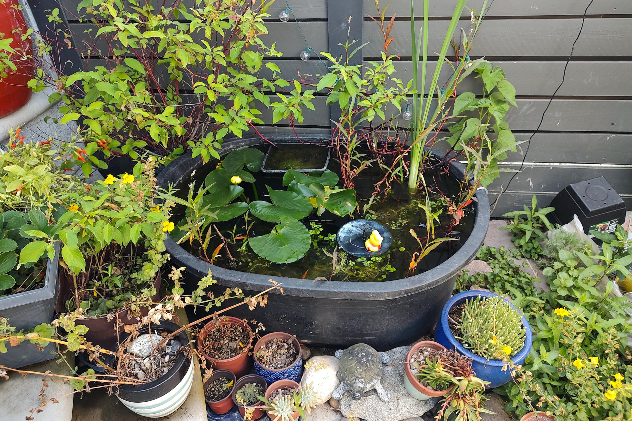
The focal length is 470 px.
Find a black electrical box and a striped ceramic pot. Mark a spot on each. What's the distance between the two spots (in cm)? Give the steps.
Black electrical box: at (589, 205), depth ~ 180.4 cm
Striped ceramic pot: at (162, 386), depth ~ 111.7 cm
Offset in the image plane ~ 148.9 cm
Depth offset = 180.4 - 111.7 = 68.7 cm
Straight-line distance = sqrt(offset in the image plane**2 + depth offset**2) = sqrt(148.9**2 + 68.7**2) = 164.0 cm
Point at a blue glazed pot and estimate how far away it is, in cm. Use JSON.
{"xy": [479, 361], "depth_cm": 127.0}
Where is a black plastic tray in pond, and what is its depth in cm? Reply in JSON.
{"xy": [296, 157], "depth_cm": 184.8}
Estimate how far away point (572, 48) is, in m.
1.680
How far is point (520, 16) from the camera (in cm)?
165.0
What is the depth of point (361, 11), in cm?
166.5
